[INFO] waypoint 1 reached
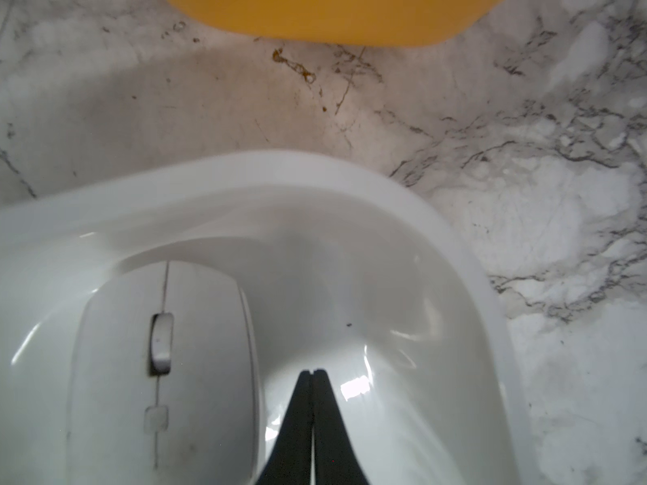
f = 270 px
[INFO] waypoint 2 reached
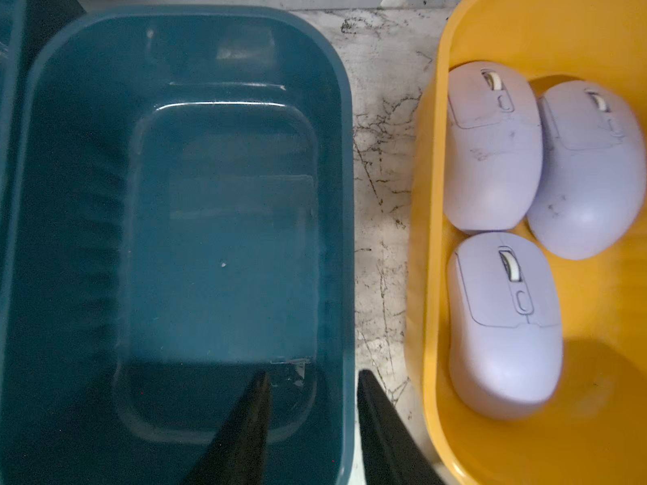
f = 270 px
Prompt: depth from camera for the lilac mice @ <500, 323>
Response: Approx. 156mm.

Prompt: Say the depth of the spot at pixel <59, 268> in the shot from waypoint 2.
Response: Approx. 149mm.

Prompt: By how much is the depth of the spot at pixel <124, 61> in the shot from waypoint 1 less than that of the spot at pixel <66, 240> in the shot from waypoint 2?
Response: 57mm.

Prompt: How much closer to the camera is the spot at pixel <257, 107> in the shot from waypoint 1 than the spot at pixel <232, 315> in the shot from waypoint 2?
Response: 81mm.

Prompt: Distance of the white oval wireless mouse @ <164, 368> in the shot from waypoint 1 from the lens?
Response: Approx. 83mm.

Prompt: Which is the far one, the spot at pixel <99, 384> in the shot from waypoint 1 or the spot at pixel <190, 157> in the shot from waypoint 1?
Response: The spot at pixel <190, 157> in the shot from waypoint 1.

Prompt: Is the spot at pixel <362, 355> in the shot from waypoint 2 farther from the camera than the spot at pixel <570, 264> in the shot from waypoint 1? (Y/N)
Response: Y.

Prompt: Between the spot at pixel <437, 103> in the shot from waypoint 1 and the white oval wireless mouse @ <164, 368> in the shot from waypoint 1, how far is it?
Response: Approx. 141mm.

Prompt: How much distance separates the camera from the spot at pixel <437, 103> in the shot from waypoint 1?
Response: Approx. 119mm.

